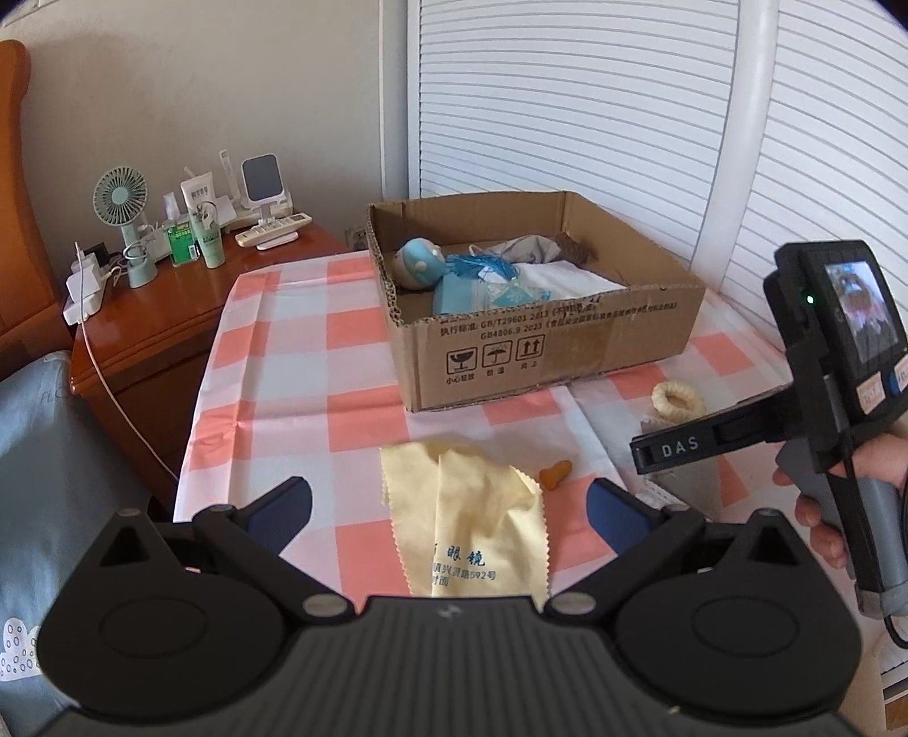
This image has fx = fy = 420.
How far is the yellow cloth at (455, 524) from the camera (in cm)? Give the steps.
Real span ≈ 8.6 cm
Opposite edges: (392, 524), (545, 524)
Span in the image = 545 - 392 = 153 px
Distance = focal length · real span / span in the image = 420 · 8.6 / 153 = 23.6 cm
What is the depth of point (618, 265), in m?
0.415
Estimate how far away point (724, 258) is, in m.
0.453
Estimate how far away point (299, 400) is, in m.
0.306
